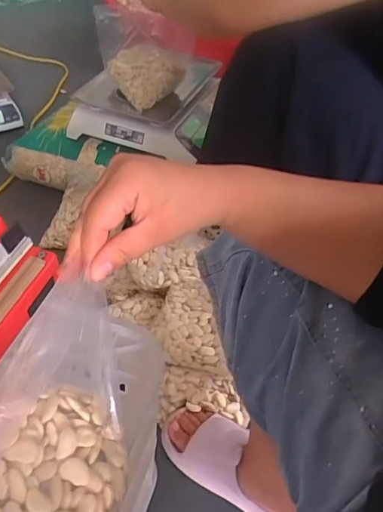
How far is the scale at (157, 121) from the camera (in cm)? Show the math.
Endpoints: (72, 113), (210, 112)
Physical span: about 32.4 cm
Span in the image = sqrt((210 - 72)^2 + (113 - 112)^2) = 138 px
Focal length: about 450 px
Distance = focal length * physical span / span in the image = 450 * 32.4 / 138 = 105.7 cm
